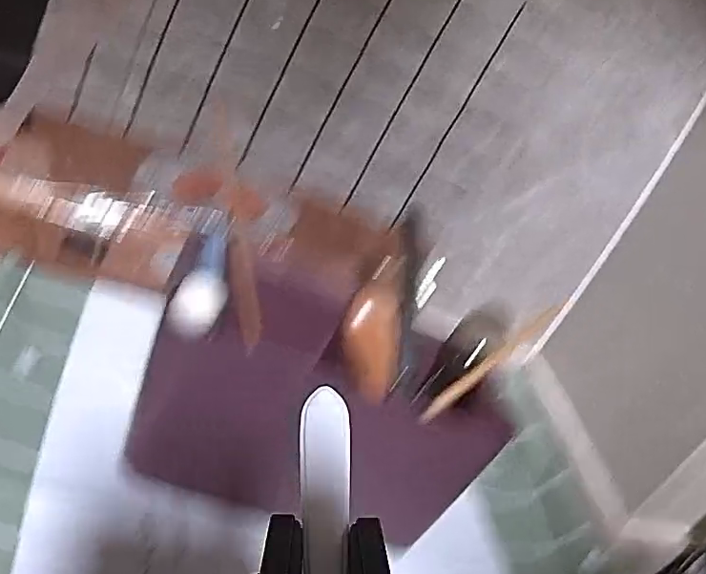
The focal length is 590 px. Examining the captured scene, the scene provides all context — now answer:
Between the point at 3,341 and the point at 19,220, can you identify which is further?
the point at 19,220

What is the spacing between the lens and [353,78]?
0.377 meters

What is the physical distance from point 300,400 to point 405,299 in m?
0.106

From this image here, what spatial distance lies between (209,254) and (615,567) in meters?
0.369

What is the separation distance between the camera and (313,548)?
109 millimetres

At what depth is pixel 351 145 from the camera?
0.402 meters

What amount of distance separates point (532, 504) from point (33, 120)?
459 millimetres

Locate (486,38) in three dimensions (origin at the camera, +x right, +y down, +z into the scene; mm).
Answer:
(92, -174, 373)

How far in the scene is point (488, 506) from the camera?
15.88 inches

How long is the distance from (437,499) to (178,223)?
25.7 cm

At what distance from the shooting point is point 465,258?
0.467 m

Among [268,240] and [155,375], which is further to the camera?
[268,240]

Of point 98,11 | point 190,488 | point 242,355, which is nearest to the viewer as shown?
point 242,355

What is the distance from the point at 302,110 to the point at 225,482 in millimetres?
243

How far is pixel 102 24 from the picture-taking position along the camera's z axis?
32.4 cm

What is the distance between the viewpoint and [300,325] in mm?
328

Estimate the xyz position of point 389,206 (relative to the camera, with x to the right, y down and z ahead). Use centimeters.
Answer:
(2.7, -6.0, 43.3)

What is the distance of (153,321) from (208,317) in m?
0.173

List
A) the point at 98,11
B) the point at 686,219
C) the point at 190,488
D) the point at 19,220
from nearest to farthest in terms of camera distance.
the point at 190,488, the point at 98,11, the point at 19,220, the point at 686,219

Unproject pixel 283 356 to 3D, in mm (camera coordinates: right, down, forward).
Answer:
(-30, 30, 248)

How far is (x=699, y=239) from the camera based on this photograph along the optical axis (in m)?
0.394

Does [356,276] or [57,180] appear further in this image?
[356,276]

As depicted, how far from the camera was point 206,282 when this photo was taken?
245 millimetres
